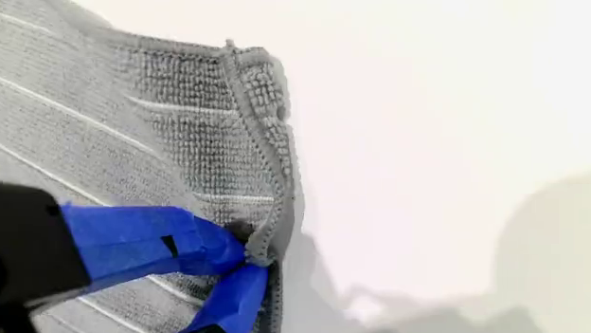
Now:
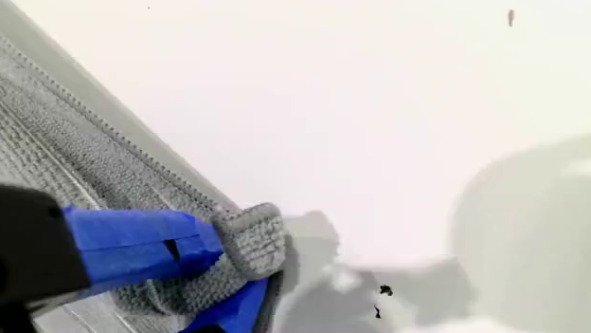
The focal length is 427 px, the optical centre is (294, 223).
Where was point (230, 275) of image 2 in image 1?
moved
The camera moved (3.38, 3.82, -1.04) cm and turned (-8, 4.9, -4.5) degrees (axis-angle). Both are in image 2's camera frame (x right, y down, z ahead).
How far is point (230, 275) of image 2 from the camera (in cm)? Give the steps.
Same point in image 1: it moved, so can't triangulate
Depth ~ 12.9 cm
